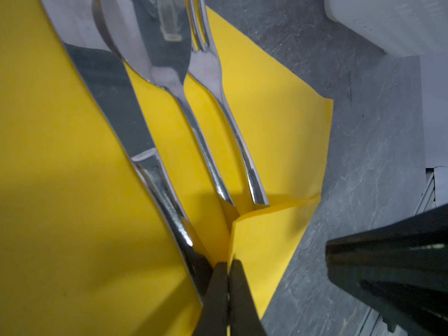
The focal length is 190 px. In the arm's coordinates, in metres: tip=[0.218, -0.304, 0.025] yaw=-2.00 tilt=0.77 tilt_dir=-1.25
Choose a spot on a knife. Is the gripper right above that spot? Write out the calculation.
Knife: pixel (114, 96)
Going straight down, the gripper lands at: (211, 265)
Error right in the picture ≈ -0.047 m
Error up in the picture ≈ 0.075 m
Picture right, in the arm's axes = (cos(yaw), sin(yaw)) = (cos(-2.00), sin(-2.00)) = (-0.416, -0.909)
Picture up, in the arm's axes = (-sin(yaw), cos(yaw)) = (0.909, -0.416)
Move = error right * picture right + error up * picture up = -0.047 * (-0.416, -0.909) + 0.075 * (0.909, -0.416) = (0.088, 0.012) m
New position = tip + move = (0.218, -0.304) + (0.088, 0.012) = (0.306, -0.292) m
Distance to move = sqrt(0.088^2 + 0.012^2) = 0.089 m
Lined up (within 0.02 m)? 0.089 >= 0.02, so no
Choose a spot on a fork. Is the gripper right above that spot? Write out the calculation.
Fork: pixel (214, 76)
Going straight down, the gripper lands at: (211, 265)
Error right in the picture ≈ -0.001 m
Error up in the picture ≈ 0.095 m
Picture right, in the arm's axes = (cos(yaw), sin(yaw)) = (cos(-2.00), sin(-2.00)) = (-0.416, -0.909)
Picture up, in the arm's axes = (-sin(yaw), cos(yaw)) = (0.909, -0.416)
Move = error right * picture right + error up * picture up = -0.001 * (-0.416, -0.909) + 0.095 * (0.909, -0.416) = (0.087, -0.039) m
New position = tip + move = (0.218, -0.304) + (0.087, -0.039) = (0.305, -0.343) m
Distance to move = sqrt(0.087^2 + (-0.039)^2) = 0.095 m
Lined up (within 0.02 m)? 0.095 >= 0.02, so no
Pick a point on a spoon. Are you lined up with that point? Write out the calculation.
Spoon: pixel (167, 76)
Going straight down, the gripper lands at: (211, 265)
Error right in the picture ≈ -0.026 m
Error up in the picture ≈ 0.088 m
Picture right, in the arm's axes = (cos(yaw), sin(yaw)) = (cos(-2.00), sin(-2.00)) = (-0.416, -0.909)
Picture up, in the arm's axes = (-sin(yaw), cos(yaw)) = (0.909, -0.416)
Move = error right * picture right + error up * picture up = -0.026 * (-0.416, -0.909) + 0.088 * (0.909, -0.416) = (0.091, -0.013) m
New position = tip + move = (0.218, -0.304) + (0.091, -0.013) = (0.309, -0.317) m
Distance to move = sqrt(0.091^2 + (-0.013)^2) = 0.092 m
Lined up (within 0.02 m)? 0.092 >= 0.02, so no
